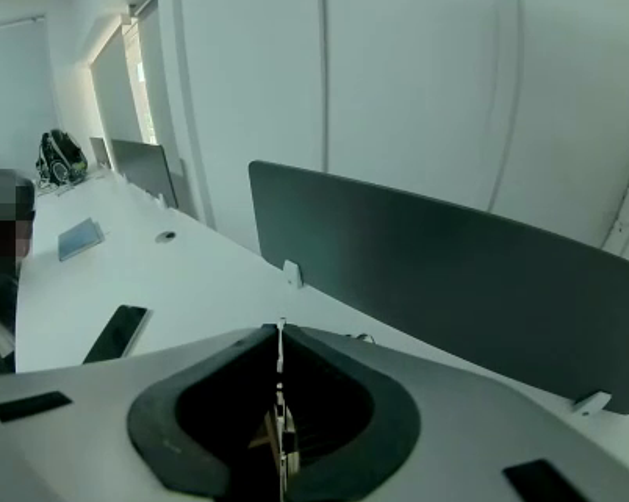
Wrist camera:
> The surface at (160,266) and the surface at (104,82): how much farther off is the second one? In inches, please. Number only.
24.4
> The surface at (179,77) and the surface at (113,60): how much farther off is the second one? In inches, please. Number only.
16.6
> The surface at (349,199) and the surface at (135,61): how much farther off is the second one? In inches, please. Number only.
21.5
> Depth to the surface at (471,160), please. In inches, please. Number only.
12.5
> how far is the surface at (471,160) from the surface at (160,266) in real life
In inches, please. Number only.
27.1
